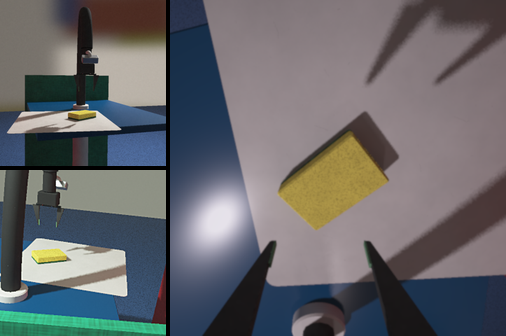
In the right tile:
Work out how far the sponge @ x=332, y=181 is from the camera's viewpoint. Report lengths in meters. I'd estimate 0.239 m.
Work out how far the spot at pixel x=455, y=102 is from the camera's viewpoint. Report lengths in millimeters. It's about 243 mm away.
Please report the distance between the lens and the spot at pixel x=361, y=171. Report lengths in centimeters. Somewhere near 23.7 cm.
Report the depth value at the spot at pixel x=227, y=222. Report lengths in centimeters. Somewhere near 27.9 cm.
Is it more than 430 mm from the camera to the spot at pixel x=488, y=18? nope
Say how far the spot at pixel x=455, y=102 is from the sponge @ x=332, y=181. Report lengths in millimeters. Best guess: 159 mm.
